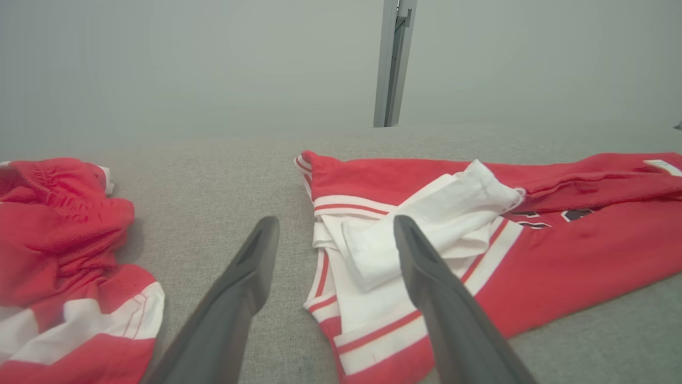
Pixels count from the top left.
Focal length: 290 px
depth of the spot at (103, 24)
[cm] 55.6 cm
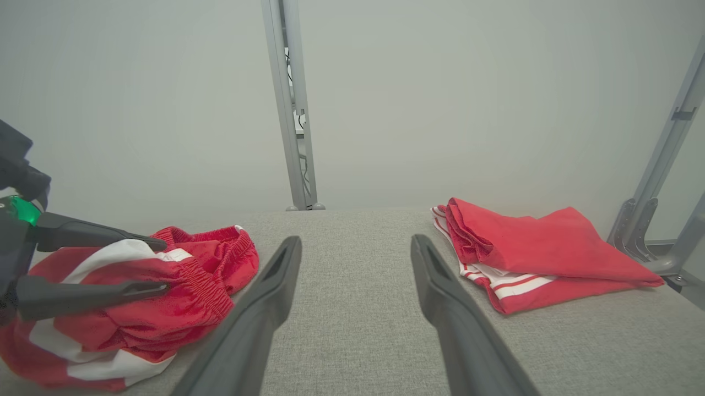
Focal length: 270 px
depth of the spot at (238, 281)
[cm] 27.0 cm
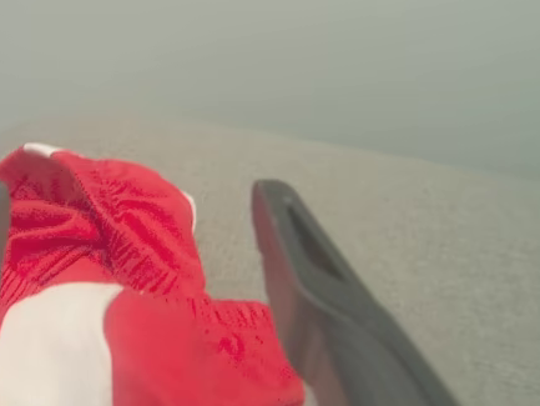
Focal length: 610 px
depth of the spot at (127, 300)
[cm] 18.1 cm
